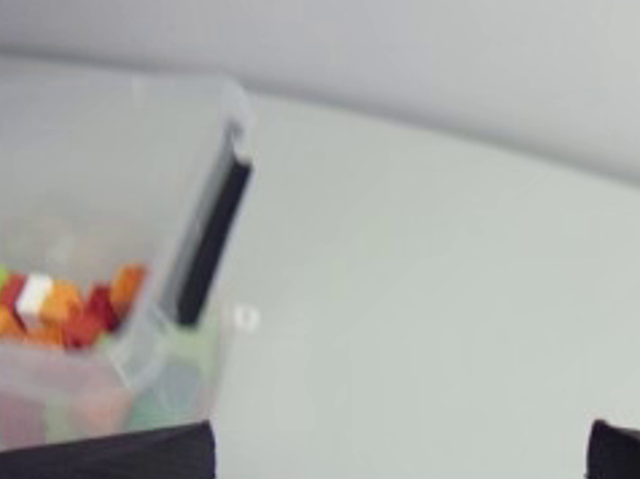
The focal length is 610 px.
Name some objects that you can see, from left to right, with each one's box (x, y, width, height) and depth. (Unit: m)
1. white block: [16, 274, 38, 54]; 0.386 m
2. orange block: [38, 280, 45, 46]; 0.380 m
3. red block: [62, 309, 43, 41]; 0.367 m
4. orange block: [110, 264, 38, 54]; 0.376 m

